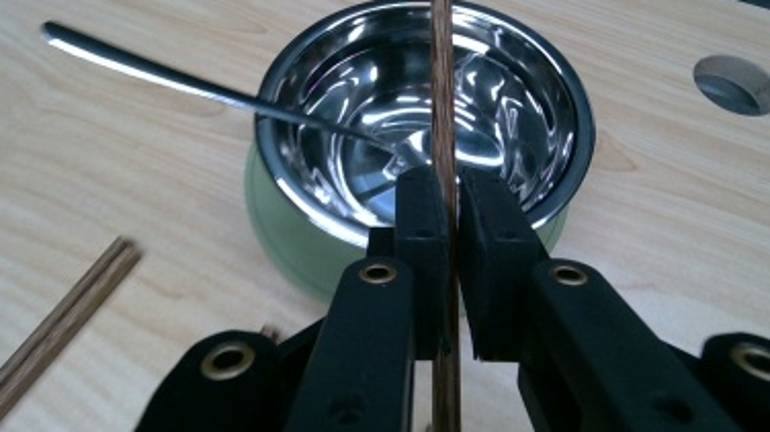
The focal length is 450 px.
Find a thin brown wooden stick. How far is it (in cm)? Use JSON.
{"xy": [21, 369], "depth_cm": 17.0}
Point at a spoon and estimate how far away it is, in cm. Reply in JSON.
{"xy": [187, 82], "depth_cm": 16.1}
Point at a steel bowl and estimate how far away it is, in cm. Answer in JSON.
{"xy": [349, 72], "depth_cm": 21.7}
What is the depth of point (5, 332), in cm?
18.2
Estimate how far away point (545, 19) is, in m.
0.292
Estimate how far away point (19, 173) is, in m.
0.221
